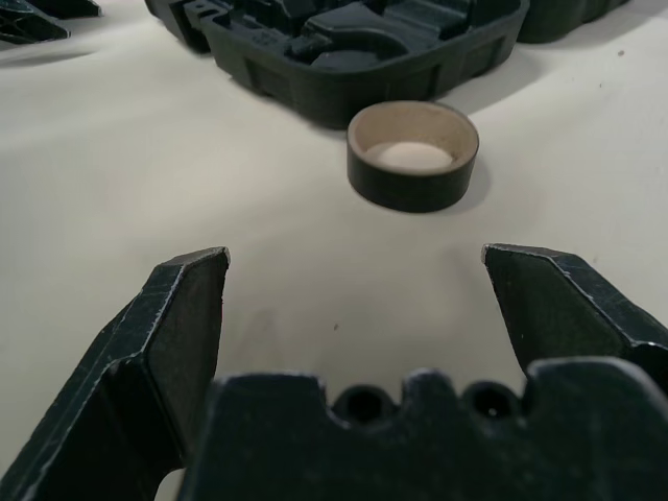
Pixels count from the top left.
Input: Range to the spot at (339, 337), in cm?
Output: I'd estimate 11.8 cm.
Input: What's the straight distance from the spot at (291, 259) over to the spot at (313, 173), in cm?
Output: approx 4.9 cm
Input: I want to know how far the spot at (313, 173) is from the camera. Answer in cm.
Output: The depth is 17.3 cm.
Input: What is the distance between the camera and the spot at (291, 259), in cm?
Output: 13.9 cm from the camera.
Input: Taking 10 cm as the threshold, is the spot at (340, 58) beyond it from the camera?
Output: yep
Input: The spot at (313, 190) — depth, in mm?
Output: 165 mm.
